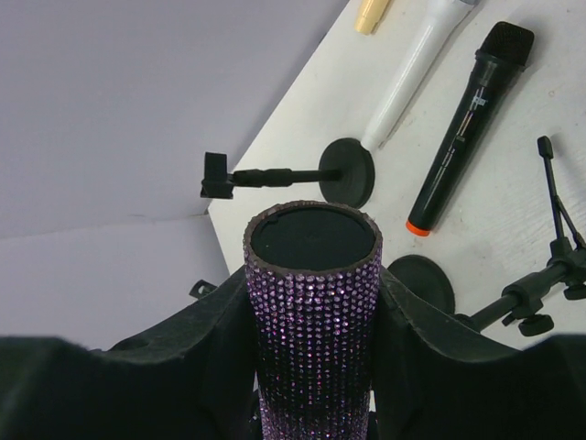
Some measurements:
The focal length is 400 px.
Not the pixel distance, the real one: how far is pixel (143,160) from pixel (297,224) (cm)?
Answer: 71.9 cm.
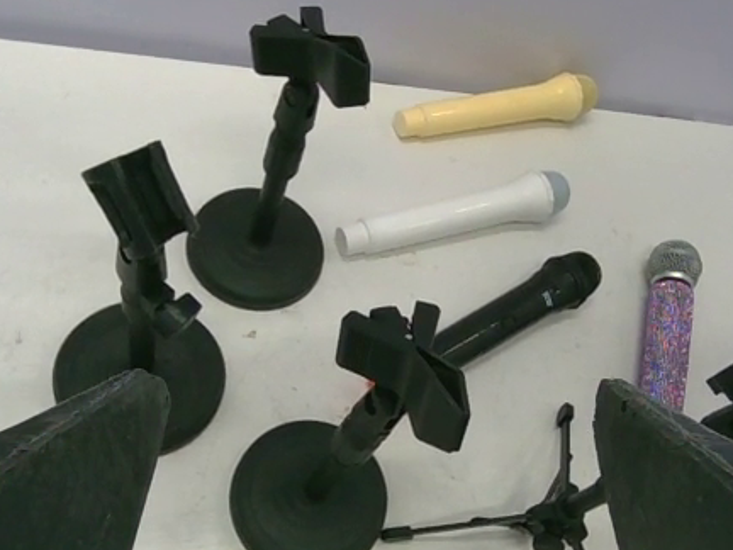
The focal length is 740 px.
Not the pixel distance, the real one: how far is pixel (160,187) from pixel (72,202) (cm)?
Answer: 27.3 cm.
